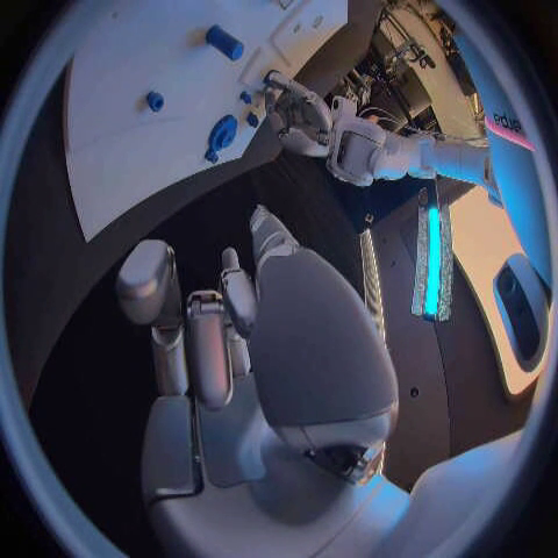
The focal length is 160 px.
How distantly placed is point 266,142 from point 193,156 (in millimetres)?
347

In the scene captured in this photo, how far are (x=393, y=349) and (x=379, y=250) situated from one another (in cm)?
121.0

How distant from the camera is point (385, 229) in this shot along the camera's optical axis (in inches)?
79.70

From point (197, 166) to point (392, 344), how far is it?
175.9 cm

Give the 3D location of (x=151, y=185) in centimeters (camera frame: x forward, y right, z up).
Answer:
(17.5, -18.3, 11.1)

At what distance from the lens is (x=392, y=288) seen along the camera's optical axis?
1512mm

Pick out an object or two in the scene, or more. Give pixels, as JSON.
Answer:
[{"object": "task board", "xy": [138, 106]}]

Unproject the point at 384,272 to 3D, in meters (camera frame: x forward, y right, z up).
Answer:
(1.719, 1.395, 0.065)

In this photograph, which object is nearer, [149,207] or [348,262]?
[149,207]

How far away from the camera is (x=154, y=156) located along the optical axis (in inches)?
5.54

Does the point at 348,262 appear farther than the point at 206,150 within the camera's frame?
Yes

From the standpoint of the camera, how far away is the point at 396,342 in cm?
119.6

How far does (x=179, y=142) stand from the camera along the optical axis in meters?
0.16

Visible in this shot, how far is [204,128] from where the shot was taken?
0.18 m

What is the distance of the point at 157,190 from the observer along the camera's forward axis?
19.5cm

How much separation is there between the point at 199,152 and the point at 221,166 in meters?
0.15

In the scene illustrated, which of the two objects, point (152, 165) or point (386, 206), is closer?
point (152, 165)

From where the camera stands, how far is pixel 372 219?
2.22 meters
